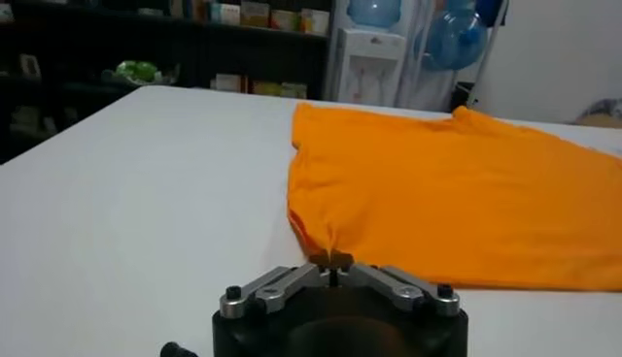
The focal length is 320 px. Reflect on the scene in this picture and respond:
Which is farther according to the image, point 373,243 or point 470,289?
point 373,243

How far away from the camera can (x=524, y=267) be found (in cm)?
27.1

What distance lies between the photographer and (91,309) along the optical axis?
7.72 inches

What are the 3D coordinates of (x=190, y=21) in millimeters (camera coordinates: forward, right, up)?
(1543, -588, 785)

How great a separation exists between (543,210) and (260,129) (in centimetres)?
38.3

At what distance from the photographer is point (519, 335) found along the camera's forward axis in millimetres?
213

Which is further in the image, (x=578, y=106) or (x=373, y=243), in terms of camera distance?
(x=578, y=106)

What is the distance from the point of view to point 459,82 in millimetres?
1869

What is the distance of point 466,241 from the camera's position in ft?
0.97

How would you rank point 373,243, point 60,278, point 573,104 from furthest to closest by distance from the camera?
1. point 573,104
2. point 373,243
3. point 60,278

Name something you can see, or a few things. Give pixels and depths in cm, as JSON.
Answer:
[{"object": "shirt", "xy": [457, 194], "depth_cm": 37.5}]

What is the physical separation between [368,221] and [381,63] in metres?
1.40

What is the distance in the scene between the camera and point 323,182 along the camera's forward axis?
0.36m

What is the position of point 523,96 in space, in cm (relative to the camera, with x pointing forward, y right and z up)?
(199.0, 132.8, 54.6)

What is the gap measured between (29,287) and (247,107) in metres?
0.43

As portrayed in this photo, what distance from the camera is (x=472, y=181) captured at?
0.41 metres

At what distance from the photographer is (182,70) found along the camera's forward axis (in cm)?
185.5

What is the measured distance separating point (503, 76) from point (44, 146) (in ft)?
7.31
